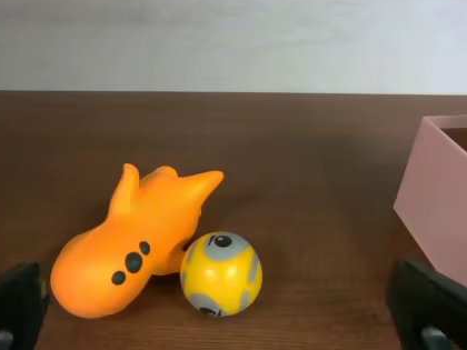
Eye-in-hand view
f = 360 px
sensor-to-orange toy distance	0.249 m
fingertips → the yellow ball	0.146 m
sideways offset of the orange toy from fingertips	0.063 m to the left
